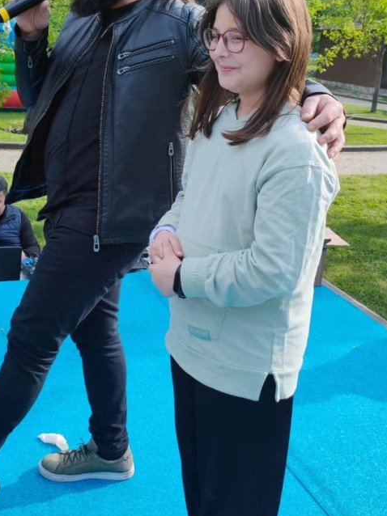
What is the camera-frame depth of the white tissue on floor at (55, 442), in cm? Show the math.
Edge pixels: (38, 435), (68, 449)
Actual span across the line of sight ≈ 14.9 cm
Span in pixels = √((68 − 38)² + (449 − 435)²) = 33 px
Focal length ≈ 620 px
Depth = focal length × actual span ÷ span in pixels = 620 × 14.9 ÷ 33 = 279.9 cm
